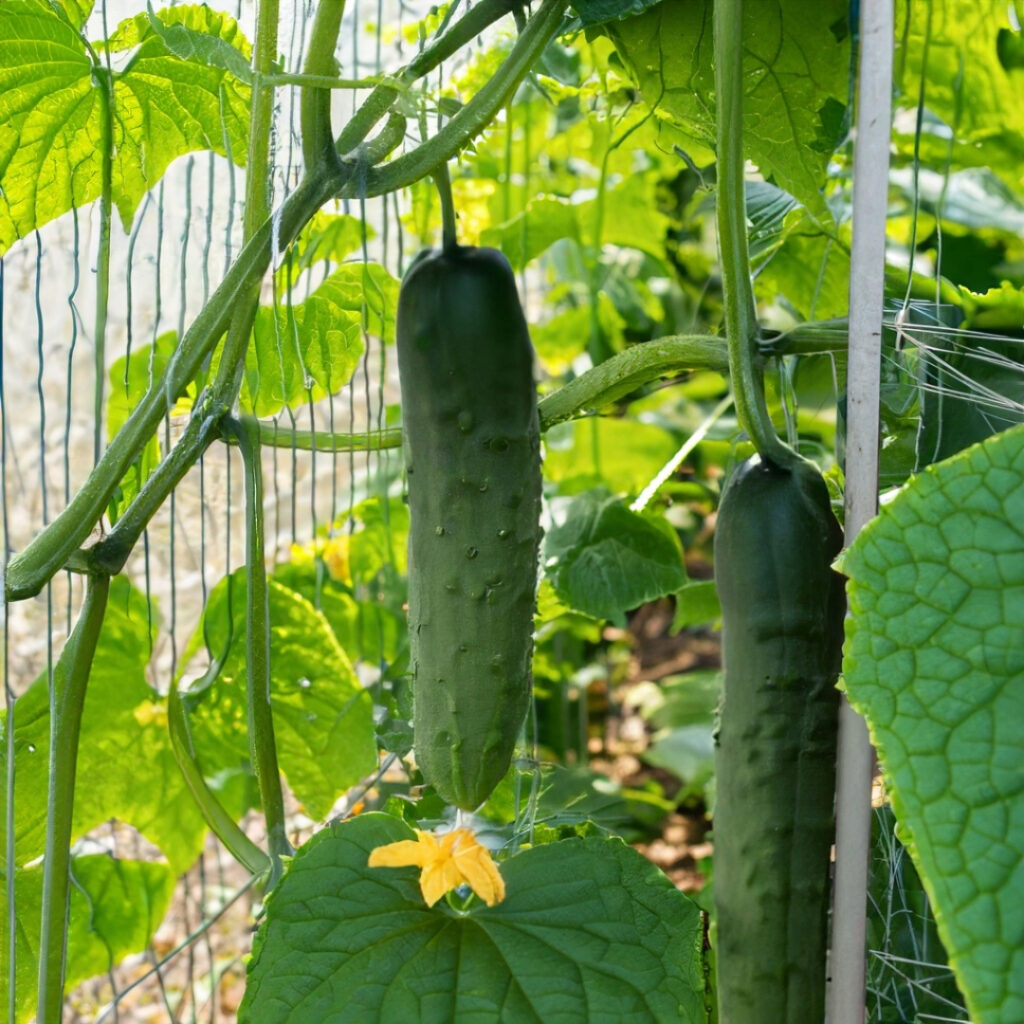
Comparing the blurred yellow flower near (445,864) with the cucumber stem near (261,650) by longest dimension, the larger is the cucumber stem.
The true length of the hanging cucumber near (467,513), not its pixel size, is 0.173 m.
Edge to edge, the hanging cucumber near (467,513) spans 0.039 m.
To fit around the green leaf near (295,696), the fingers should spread 0.102 m.
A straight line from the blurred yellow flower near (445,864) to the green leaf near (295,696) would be 0.237 m long.
